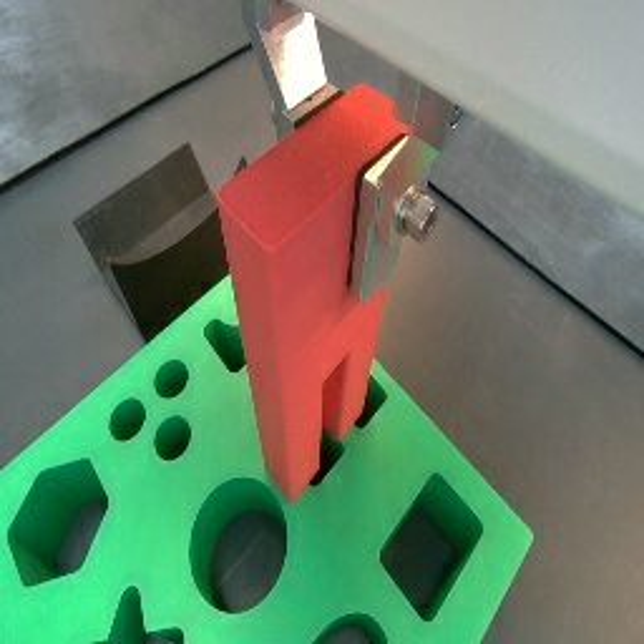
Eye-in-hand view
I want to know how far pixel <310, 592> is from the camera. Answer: Roughly 7.9in.
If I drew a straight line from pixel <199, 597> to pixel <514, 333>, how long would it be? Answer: Roughly 11.1in.
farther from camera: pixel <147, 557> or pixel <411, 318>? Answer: Pixel <411, 318>.
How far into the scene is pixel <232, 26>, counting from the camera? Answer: Roughly 20.3in.
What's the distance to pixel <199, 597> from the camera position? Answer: Roughly 7.9in.
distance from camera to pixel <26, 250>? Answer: Roughly 14.6in.
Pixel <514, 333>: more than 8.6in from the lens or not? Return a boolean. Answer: True
